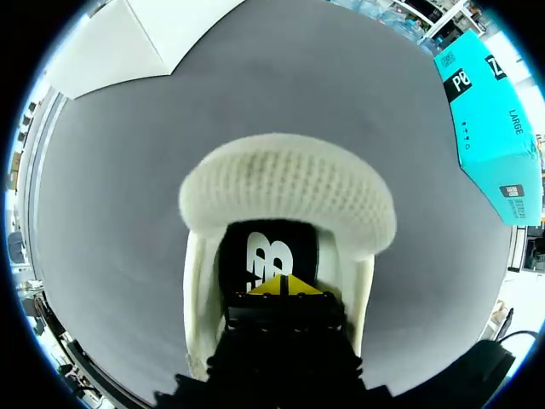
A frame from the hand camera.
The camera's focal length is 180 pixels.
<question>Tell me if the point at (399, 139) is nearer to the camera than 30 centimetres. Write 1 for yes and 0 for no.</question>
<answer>1</answer>
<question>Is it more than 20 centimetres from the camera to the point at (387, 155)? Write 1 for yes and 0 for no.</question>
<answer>0</answer>
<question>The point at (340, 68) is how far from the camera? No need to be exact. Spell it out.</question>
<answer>Fifteen centimetres</answer>
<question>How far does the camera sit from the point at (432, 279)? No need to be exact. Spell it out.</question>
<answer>Sixteen centimetres</answer>
